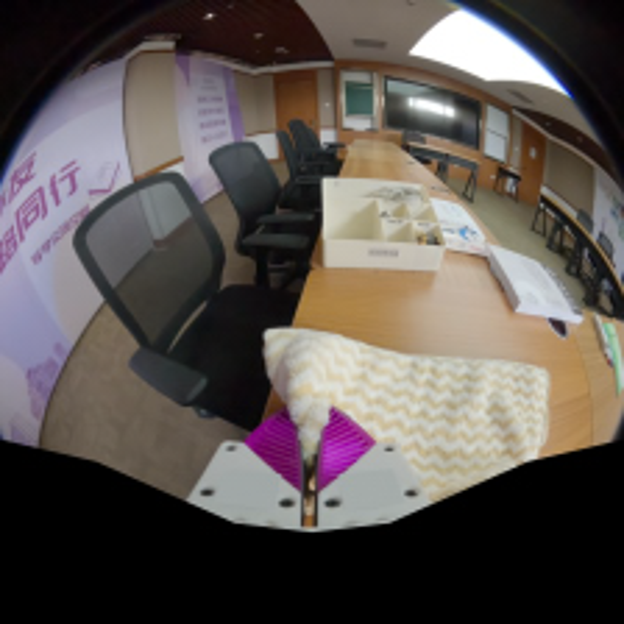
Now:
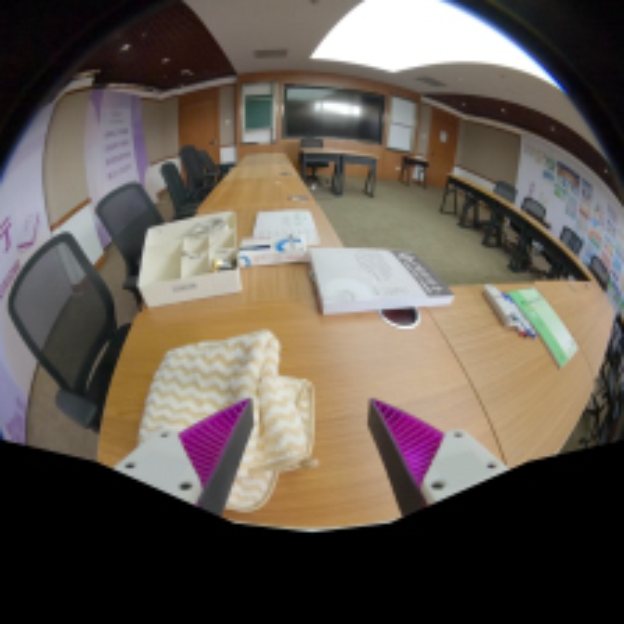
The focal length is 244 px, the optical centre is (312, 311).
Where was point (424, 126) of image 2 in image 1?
[516, 139]
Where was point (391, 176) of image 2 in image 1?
[486, 184]
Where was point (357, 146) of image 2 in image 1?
[456, 147]
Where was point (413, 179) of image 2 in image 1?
[506, 191]
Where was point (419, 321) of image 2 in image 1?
[568, 334]
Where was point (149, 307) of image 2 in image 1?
[325, 267]
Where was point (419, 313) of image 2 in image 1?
[567, 327]
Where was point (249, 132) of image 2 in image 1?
[349, 117]
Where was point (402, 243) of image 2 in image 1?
hidden
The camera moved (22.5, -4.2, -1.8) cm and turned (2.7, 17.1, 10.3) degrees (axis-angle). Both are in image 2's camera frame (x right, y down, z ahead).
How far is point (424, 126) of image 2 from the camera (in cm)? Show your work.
In image 1: (516, 139)
Lens distortion: too large to triangulate
Estimated depth ≈ 427.2 cm
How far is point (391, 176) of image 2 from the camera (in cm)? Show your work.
In image 1: (486, 184)
Lens distortion: too large to triangulate
Estimated depth ≈ 518.2 cm
